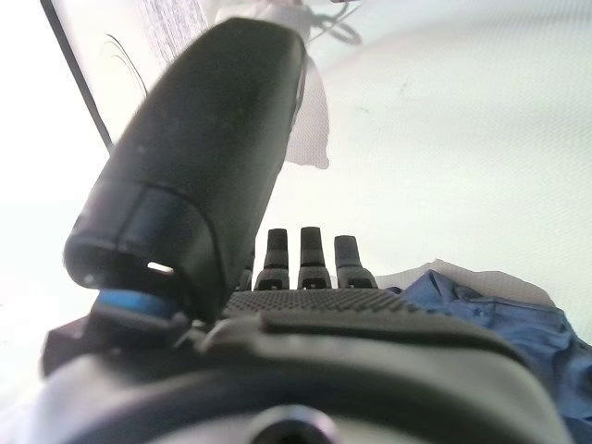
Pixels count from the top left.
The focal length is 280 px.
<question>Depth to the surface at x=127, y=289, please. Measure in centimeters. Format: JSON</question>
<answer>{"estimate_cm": 5.7}</answer>
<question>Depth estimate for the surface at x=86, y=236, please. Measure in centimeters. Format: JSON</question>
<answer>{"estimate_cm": 5.1}</answer>
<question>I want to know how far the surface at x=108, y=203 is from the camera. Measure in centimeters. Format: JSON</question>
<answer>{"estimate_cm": 5.1}</answer>
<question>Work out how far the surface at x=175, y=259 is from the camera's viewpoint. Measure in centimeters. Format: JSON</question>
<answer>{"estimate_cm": 5.0}</answer>
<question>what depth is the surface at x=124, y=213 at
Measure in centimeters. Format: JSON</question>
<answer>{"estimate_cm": 5.0}</answer>
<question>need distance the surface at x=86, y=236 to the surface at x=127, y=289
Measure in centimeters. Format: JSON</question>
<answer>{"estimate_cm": 1.3}</answer>
